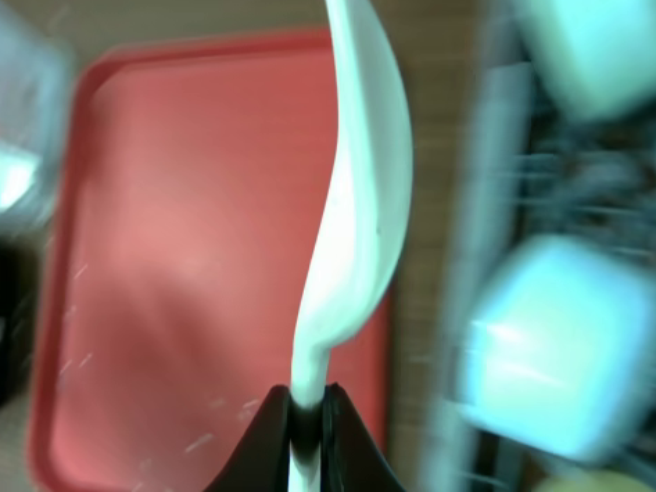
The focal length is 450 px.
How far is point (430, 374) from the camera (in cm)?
32.9
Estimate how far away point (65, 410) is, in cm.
39.4
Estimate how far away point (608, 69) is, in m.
0.234
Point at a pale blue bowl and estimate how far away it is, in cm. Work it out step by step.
Pixel: (559, 338)
Edges: (530, 445), (601, 253)
Apparent size = √((601 - 530)² + (445 - 253)²) = 205 px
True size ≈ 9.9 cm
Depth = focal length × true size / apparent size = 450 × 9.9 / 205 = 21.7 cm
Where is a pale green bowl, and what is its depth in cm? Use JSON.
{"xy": [599, 49], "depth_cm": 22.9}
